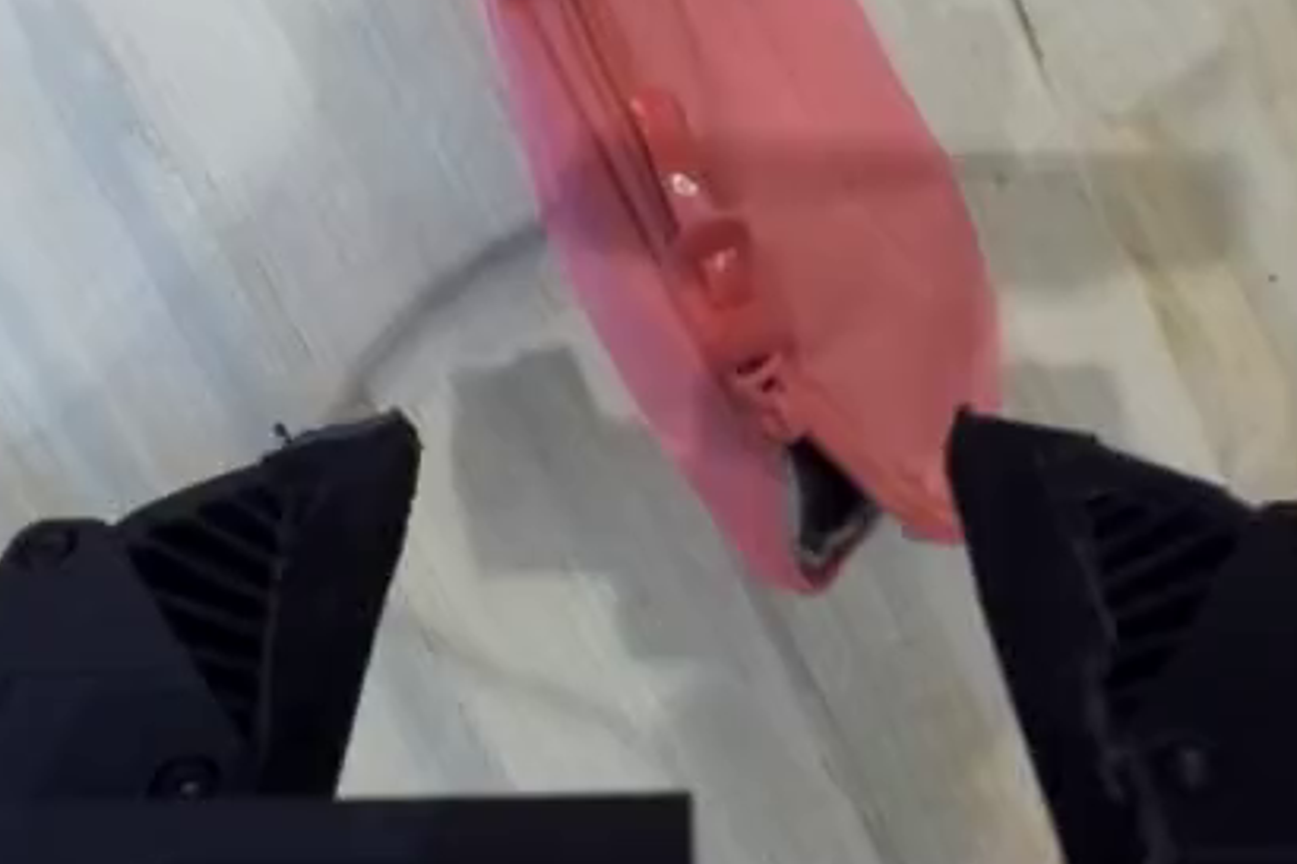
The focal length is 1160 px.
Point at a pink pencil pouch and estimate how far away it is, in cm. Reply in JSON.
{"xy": [757, 216], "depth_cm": 24.3}
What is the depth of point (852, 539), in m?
0.260
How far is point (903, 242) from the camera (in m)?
0.269
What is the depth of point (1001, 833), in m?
0.351
